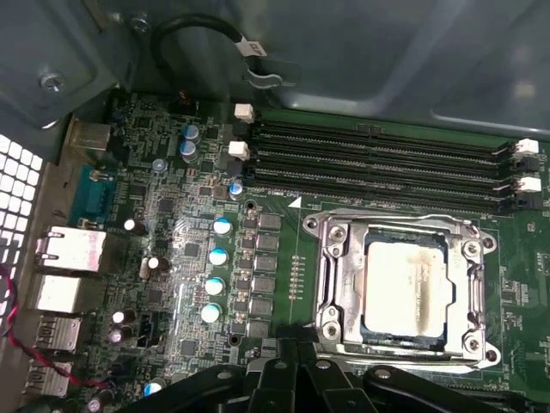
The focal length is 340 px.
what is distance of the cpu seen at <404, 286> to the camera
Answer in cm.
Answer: 16.7cm.
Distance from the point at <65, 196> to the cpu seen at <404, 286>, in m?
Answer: 0.166m.
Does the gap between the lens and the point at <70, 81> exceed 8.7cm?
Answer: Yes.
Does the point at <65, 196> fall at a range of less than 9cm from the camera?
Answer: No.
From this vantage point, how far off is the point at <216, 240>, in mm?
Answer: 174mm.
